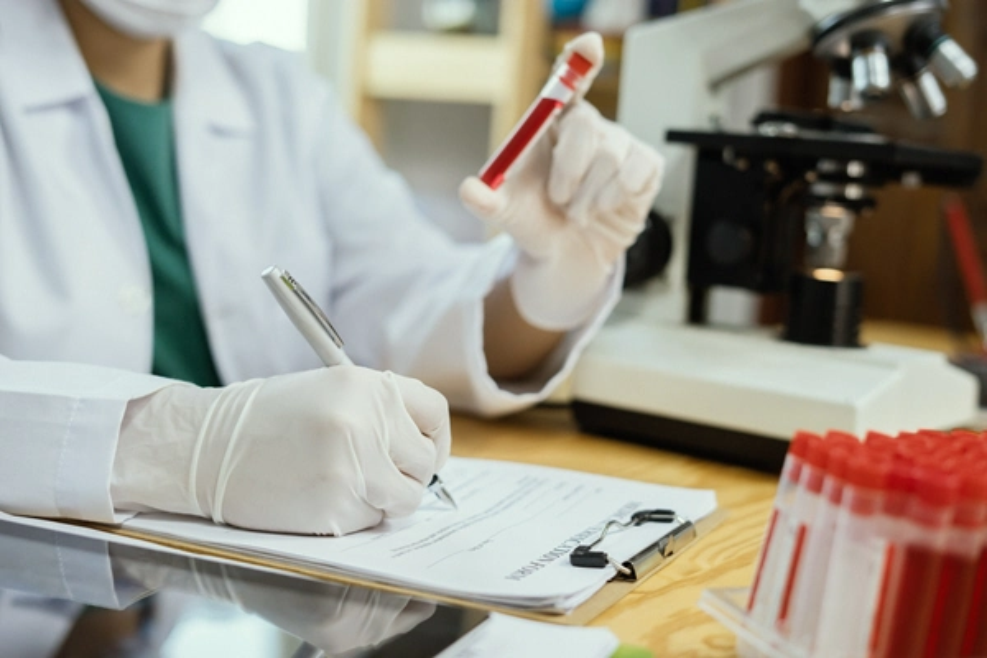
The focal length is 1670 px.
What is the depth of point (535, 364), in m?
1.080
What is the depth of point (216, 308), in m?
1.067
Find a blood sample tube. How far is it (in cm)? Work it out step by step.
Pixel: (818, 550)
Edge pixels: (797, 645), (843, 444)
Size in the image = √((843 - 797)² + (645 - 444)²) = 206 px
Actual size ≈ 7.5 cm
Distance from the camera = focal length × actual size / size in the image = 1670 × 7.5 / 206 = 60.8 cm
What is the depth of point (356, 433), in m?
0.727
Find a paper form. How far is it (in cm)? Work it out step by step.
Pixel: (479, 537)
Edge pixels: (129, 527), (711, 512)
Size in the image = √((711 - 129)² + (527 - 512)²) = 582 px
Actual size ≈ 25.9 cm
Distance from the camera = focal length × actual size / size in the image = 1670 × 25.9 / 582 = 74.3 cm
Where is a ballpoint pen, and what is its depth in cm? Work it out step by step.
Pixel: (321, 336)
Edge pixels: (268, 268), (454, 507)
Size in the image = √((454 - 268)² + (507 - 268)²) = 303 px
Actual size ≈ 13.6 cm
Distance from the camera = focal length × actual size / size in the image = 1670 × 13.6 / 303 = 75.0 cm
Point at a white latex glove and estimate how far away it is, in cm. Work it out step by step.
Pixel: (285, 451)
Edge pixels: (114, 461), (449, 441)
Size in the image = √((449 - 114)² + (461 - 441)²) = 336 px
Actual size ≈ 14.9 cm
Distance from the camera = focal length × actual size / size in the image = 1670 × 14.9 / 336 = 74.1 cm
